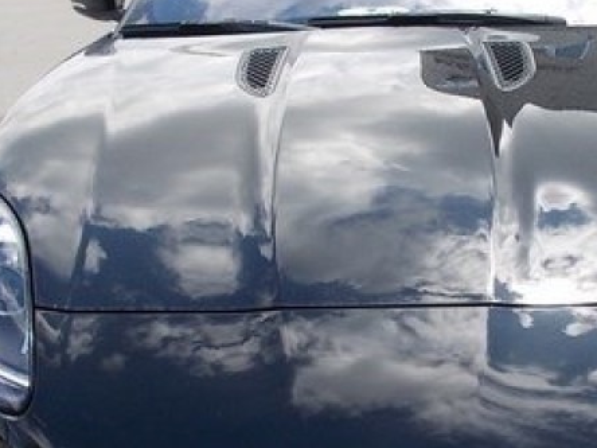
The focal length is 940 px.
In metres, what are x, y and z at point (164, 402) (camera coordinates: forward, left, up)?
(1.42, 0.20, -0.27)

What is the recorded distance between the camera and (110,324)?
1534 millimetres

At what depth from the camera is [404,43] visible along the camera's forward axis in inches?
96.1

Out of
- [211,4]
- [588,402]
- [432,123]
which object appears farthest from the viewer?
[211,4]

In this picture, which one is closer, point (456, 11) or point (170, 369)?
point (170, 369)

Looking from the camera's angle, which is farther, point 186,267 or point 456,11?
point 456,11

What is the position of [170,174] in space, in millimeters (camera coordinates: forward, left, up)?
(1841, 246, 94)

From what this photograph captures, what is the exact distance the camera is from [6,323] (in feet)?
5.24

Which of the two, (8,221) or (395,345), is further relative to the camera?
(8,221)

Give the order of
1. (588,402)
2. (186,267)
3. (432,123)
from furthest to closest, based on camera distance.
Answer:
(432,123) > (186,267) > (588,402)

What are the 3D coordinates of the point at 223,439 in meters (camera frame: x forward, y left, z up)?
(1.36, 0.11, -0.31)

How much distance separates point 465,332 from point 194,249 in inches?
19.6

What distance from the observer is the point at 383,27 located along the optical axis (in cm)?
262

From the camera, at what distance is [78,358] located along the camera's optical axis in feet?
4.92

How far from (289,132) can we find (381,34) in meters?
0.72

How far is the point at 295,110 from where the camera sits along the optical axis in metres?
2.03

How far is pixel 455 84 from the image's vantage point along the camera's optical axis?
2.14 meters

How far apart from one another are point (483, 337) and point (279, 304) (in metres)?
0.33

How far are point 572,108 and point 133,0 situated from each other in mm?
1511

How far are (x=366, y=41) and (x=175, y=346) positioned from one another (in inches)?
49.2

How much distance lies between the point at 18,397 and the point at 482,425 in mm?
722

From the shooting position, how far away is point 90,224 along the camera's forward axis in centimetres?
173

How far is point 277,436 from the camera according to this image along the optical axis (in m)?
1.35
